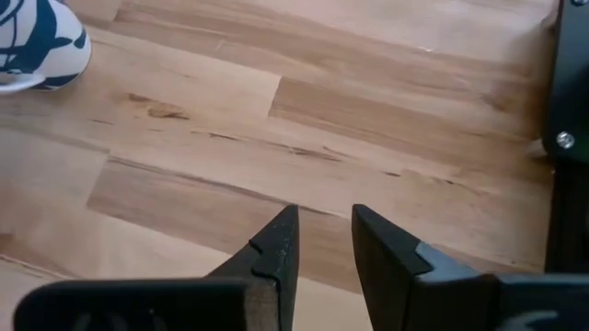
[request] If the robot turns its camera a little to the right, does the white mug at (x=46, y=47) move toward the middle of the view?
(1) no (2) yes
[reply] (1) no
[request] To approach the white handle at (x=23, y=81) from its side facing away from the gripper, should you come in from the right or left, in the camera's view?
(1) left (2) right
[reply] (1) left
